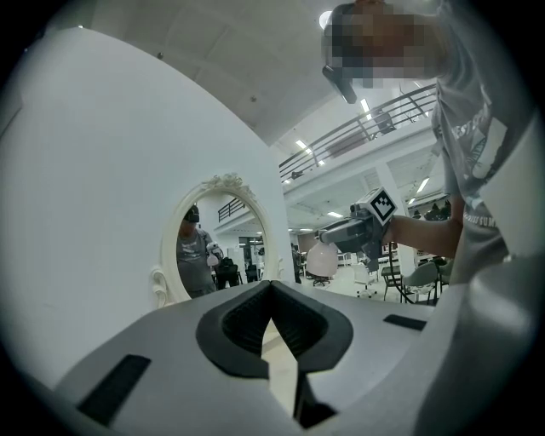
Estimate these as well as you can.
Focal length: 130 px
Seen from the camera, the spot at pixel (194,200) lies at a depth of 45.8 centimeters.
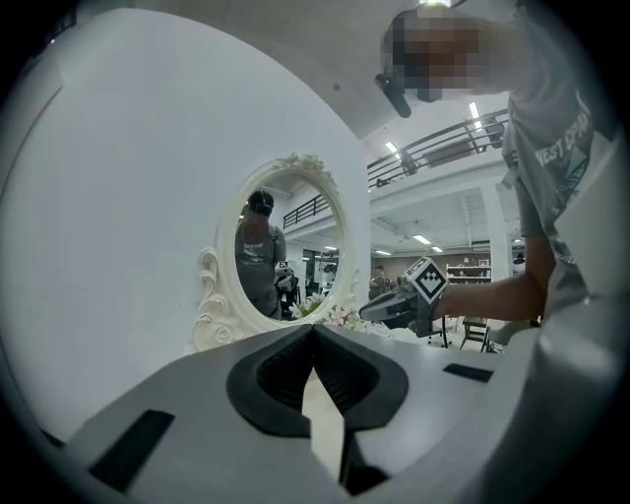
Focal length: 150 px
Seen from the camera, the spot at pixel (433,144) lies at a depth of 204.1 centimeters.
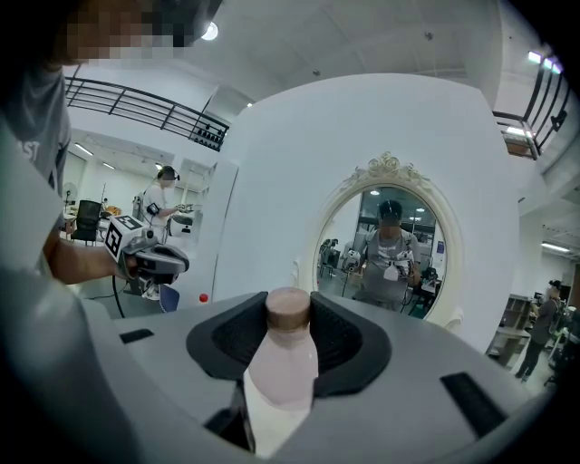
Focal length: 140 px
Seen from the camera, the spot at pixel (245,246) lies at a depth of 101.1 centimeters.
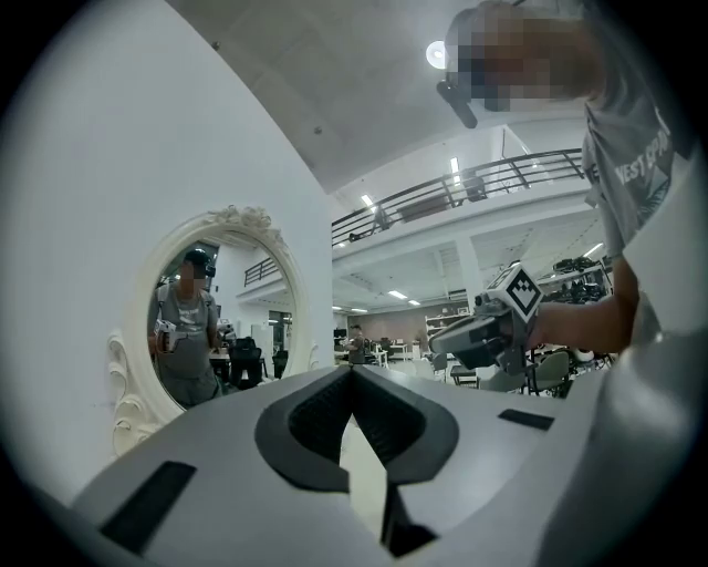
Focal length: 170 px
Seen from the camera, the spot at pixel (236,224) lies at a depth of 42.7 centimeters.
